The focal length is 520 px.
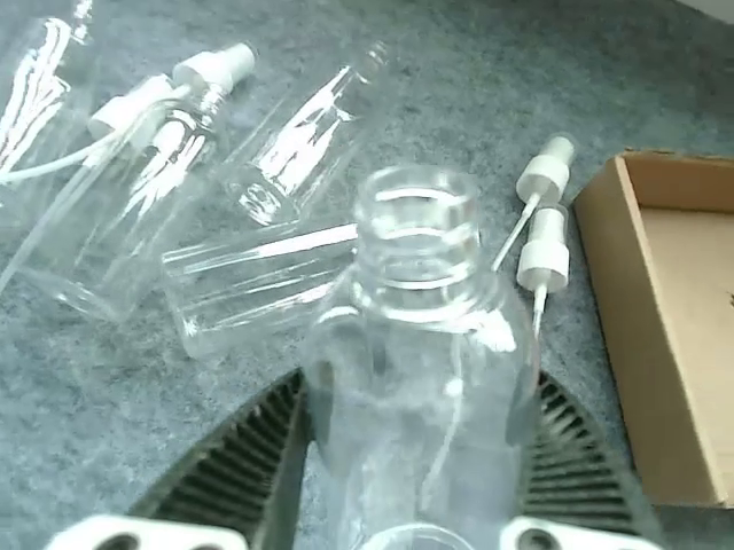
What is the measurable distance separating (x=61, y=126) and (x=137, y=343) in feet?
0.37

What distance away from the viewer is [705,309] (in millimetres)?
268

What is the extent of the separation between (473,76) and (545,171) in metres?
0.09

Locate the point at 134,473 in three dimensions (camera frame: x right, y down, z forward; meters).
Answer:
(-0.089, 0.072, 0.187)

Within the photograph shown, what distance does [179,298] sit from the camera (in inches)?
8.56

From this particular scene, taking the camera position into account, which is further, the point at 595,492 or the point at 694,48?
the point at 694,48

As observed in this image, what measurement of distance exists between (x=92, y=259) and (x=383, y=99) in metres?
0.17

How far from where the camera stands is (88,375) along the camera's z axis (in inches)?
7.80

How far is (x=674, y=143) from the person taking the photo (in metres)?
0.32

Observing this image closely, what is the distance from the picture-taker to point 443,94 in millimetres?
297

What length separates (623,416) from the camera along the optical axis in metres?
0.23

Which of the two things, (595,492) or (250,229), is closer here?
(595,492)

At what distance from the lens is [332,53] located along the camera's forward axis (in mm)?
294

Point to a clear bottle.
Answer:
[419,332]

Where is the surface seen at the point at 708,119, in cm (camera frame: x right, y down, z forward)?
(21.2, -10.1, 33.4)

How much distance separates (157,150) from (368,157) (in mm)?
102

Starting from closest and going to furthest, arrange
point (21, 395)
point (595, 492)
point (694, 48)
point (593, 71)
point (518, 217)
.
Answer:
1. point (595, 492)
2. point (21, 395)
3. point (518, 217)
4. point (593, 71)
5. point (694, 48)

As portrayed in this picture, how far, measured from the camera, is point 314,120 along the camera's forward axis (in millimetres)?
271
